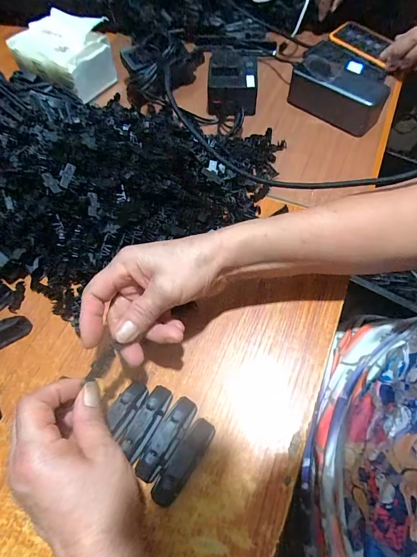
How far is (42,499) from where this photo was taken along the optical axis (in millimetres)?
205

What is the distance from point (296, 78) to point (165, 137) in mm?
245

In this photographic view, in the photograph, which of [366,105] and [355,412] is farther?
[366,105]

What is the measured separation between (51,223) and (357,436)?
0.368 meters

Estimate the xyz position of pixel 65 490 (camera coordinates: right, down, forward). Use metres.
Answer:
(-0.088, 0.130, 0.208)

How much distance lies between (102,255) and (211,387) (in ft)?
0.592

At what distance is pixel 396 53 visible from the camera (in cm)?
51.5

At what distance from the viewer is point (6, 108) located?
17.02 inches

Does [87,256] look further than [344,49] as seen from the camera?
No

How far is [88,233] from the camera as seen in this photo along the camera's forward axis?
363 millimetres

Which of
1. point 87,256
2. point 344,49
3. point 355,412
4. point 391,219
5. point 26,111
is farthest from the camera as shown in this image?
point 344,49

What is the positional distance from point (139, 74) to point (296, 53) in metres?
0.266

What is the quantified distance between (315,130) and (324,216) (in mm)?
260

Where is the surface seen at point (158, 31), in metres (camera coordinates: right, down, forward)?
(-0.072, -0.359, 0.488)

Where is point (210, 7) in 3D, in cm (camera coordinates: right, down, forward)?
(0.4, -47.5, 58.7)

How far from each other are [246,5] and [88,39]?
11.57 inches

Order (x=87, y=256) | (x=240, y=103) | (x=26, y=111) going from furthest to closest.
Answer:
1. (x=240, y=103)
2. (x=26, y=111)
3. (x=87, y=256)

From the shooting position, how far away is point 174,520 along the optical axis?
0.906ft

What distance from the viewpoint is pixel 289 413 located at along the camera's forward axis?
311mm

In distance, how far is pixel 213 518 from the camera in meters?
0.276

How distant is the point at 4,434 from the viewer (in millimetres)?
319

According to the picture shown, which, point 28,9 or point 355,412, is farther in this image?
point 28,9

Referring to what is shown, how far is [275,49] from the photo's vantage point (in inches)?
22.47
